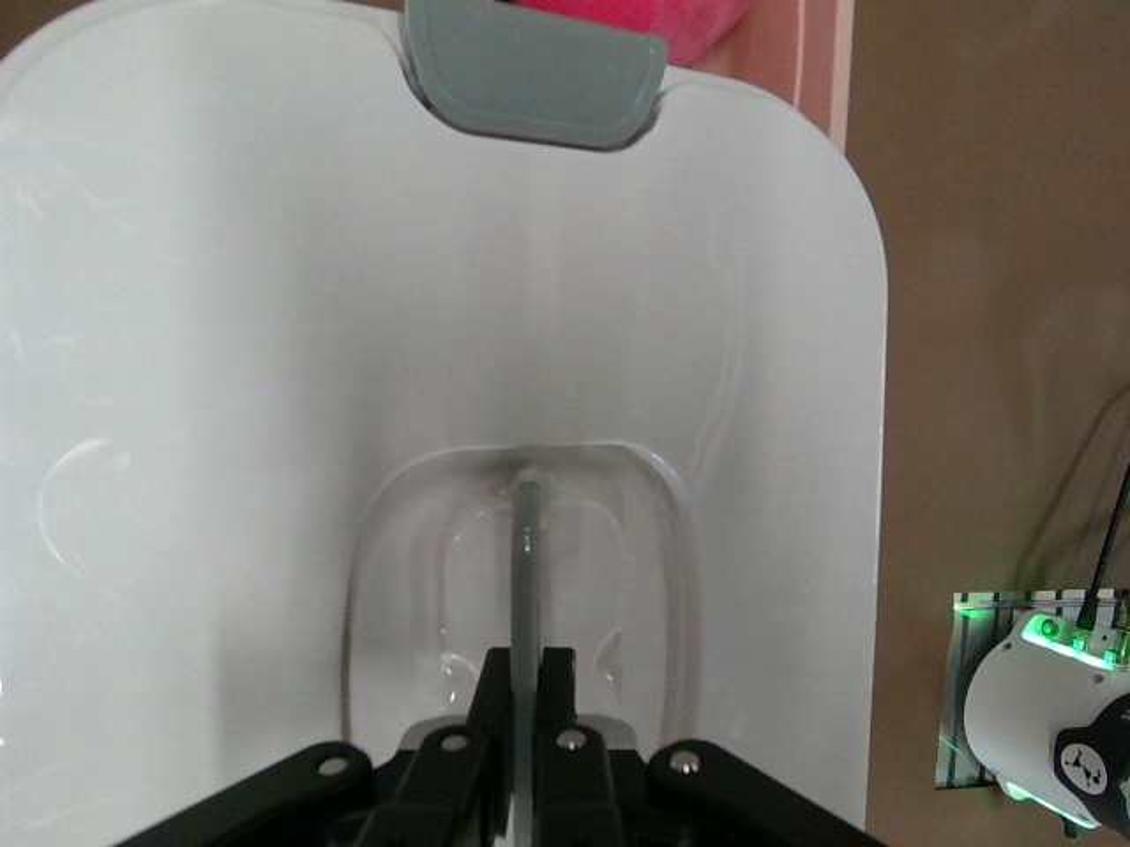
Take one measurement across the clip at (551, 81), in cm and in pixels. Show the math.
Real size: about 6.5 cm
Opposite edges: (403, 50), (655, 104)
Size in the image = sqrt((655 - 403)^2 + (104 - 50)^2) = 258 px
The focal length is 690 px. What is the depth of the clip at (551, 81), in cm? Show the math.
Distance from the camera = focal length * real size / size in the image = 690 * 6.5 / 258 = 17.4 cm
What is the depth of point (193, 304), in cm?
15.9
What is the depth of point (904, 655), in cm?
63.6
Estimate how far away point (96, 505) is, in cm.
15.3
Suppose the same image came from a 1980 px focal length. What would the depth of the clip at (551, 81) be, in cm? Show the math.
Distance from the camera = focal length * real size / size in the image = 1980 * 6.5 / 258 = 49.9 cm
